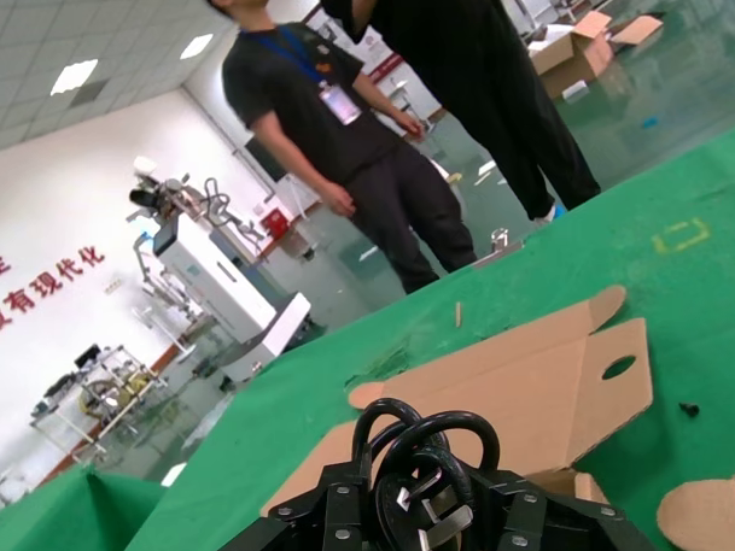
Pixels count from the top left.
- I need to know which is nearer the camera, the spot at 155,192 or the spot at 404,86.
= spot at 155,192
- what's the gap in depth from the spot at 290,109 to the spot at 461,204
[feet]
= 5.8
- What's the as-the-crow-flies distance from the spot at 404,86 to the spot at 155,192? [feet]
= 14.7
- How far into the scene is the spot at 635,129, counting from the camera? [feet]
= 8.2
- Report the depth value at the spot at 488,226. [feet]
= 8.8
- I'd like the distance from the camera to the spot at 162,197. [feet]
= 10.1
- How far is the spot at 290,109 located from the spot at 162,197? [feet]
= 6.3
